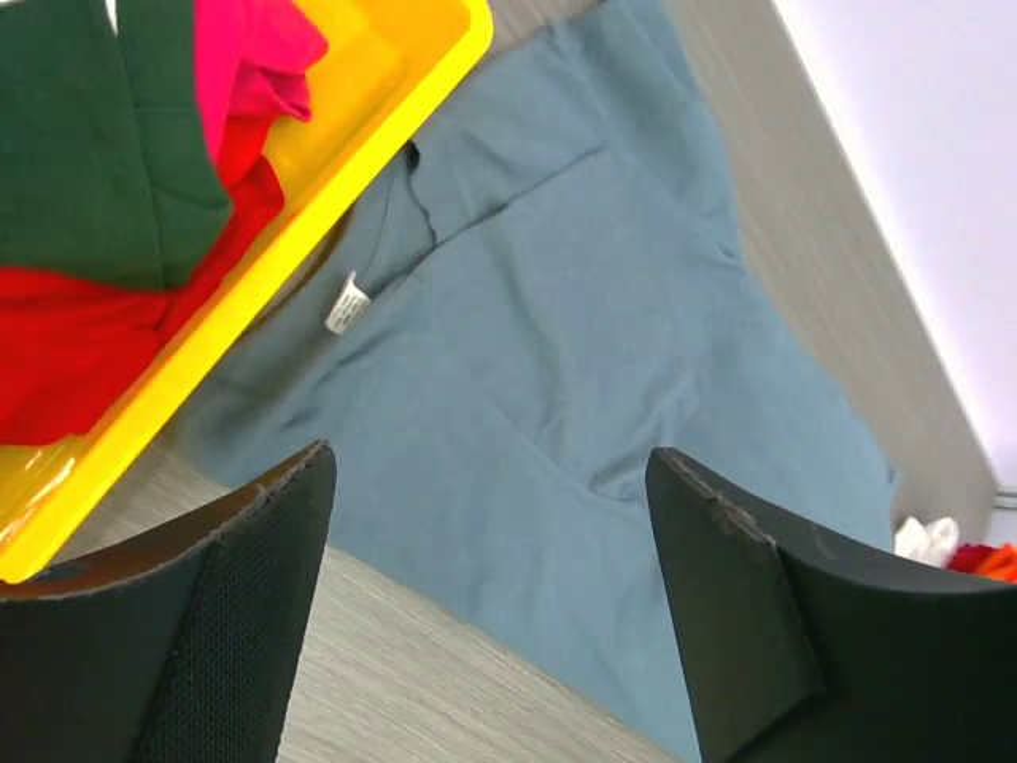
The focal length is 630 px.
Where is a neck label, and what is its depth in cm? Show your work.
Pixel: (345, 302)
Edges: (335, 335), (359, 288)
Span in the image = √((359 - 335)² + (335 - 288)²) = 53 px
True span ≈ 2.6 cm
Depth = focal length × true span / span in the image = 630 × 2.6 / 53 = 30.9 cm
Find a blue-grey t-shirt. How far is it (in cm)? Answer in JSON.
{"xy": [620, 366], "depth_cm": 42.5}
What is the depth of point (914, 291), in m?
0.723
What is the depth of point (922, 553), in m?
0.684
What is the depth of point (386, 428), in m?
0.322
